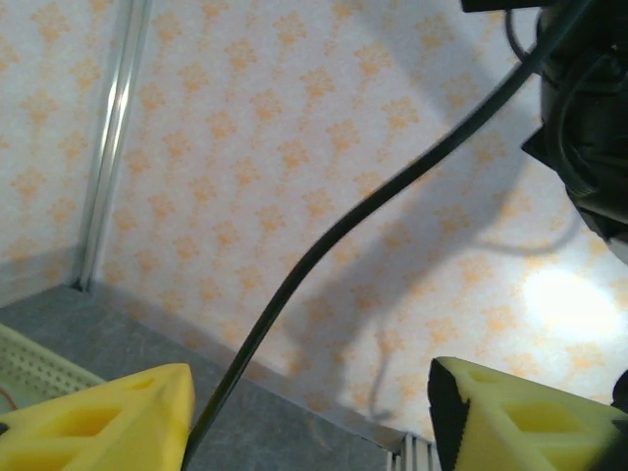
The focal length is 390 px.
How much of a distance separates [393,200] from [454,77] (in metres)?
0.207

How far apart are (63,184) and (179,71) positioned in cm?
28.8

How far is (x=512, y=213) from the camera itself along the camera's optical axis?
604mm

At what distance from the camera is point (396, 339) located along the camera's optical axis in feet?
2.291

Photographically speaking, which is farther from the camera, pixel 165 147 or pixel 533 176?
pixel 165 147

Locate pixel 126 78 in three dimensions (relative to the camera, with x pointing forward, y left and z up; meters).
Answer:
(0.683, 0.327, 0.281)

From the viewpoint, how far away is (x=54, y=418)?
67 millimetres

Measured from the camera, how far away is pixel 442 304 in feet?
2.181

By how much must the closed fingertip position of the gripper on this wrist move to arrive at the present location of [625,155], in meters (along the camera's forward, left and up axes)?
(0.103, -0.161, 0.076)

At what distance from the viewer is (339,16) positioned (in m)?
0.594

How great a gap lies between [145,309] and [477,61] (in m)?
0.766

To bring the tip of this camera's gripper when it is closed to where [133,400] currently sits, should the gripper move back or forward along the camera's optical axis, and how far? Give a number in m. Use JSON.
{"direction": "back", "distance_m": 0.022}

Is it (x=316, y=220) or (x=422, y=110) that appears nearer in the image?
(x=422, y=110)

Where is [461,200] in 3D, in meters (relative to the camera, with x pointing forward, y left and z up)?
(0.617, -0.244, 0.057)

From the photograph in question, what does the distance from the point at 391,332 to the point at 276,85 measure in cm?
47.4

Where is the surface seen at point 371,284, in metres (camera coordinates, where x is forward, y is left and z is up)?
(0.686, -0.110, -0.085)

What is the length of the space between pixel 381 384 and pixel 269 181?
432 millimetres

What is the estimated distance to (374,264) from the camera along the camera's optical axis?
0.676 meters

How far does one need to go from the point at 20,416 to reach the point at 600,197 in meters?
0.274

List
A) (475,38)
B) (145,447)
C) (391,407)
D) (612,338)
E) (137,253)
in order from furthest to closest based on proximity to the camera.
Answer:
(137,253) > (391,407) > (612,338) > (475,38) > (145,447)

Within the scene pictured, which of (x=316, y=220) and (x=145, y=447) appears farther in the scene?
(x=316, y=220)

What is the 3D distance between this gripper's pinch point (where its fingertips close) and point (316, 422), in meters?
0.650

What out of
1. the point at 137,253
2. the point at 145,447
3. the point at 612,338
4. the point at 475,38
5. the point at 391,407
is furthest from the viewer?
the point at 137,253

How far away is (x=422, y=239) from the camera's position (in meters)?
0.647

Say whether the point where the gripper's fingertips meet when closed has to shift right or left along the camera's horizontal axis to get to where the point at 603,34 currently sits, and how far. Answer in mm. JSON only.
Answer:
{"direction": "right", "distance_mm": 110}

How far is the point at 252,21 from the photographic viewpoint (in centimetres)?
62.7

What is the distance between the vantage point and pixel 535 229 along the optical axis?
0.602 metres
